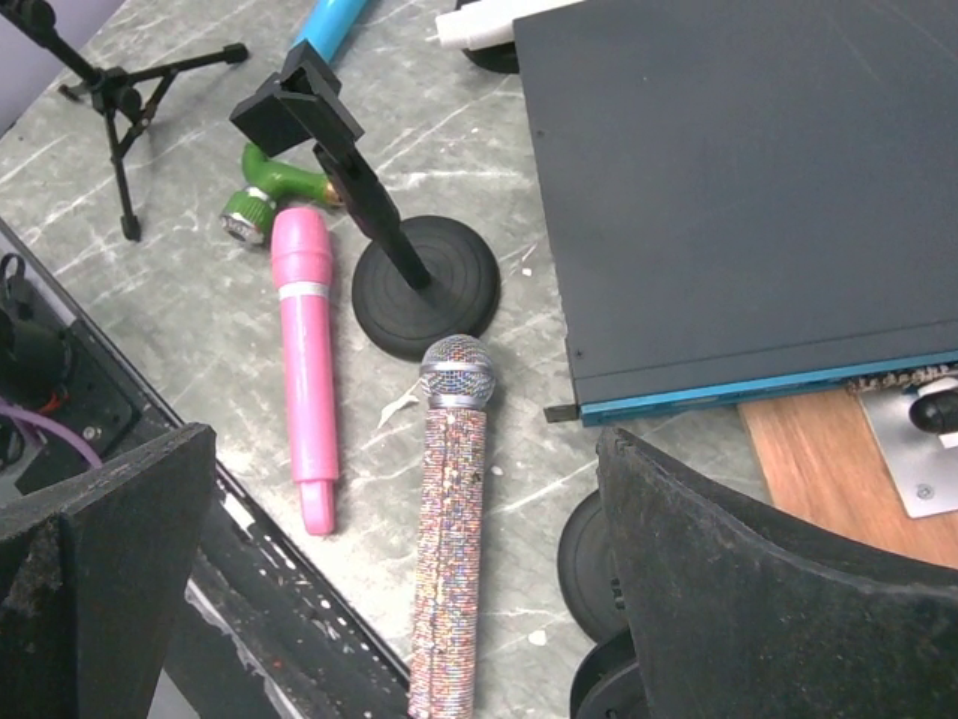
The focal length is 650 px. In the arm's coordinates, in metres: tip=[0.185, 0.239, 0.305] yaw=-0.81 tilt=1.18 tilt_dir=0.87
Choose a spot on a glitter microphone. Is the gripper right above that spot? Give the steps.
Glitter microphone: pixel (445, 523)
Going straight down, the gripper lands at: (541, 513)
Gap right in the image ≈ -0.055 m
Gap up in the image ≈ -0.007 m
Image right, in the arm's axes = (cos(yaw), sin(yaw)) = (cos(-0.81), sin(-0.81)) = (0.689, -0.724)
Image up, in the arm's axes = (-sin(yaw), cos(yaw)) = (0.724, 0.689)
Move = gap right · image right + gap up · image up = -0.055 · (0.689, -0.724) + (-0.007) · (0.724, 0.689) = (-0.043, 0.035) m
Target = tip + move = (0.185, 0.239) + (-0.043, 0.035) = (0.142, 0.274) m
Distance to move = √((-0.043)² + 0.035²) = 0.055 m
Lined up (within 0.02 m)? 0.055 ≥ 0.02, so no
